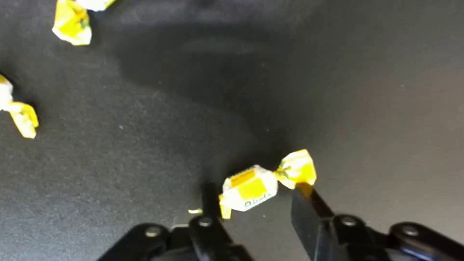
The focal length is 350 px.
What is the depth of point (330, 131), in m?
0.169
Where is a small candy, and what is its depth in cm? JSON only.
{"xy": [248, 188], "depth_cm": 16.4}
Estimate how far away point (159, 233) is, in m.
0.118
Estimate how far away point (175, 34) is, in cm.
15.0
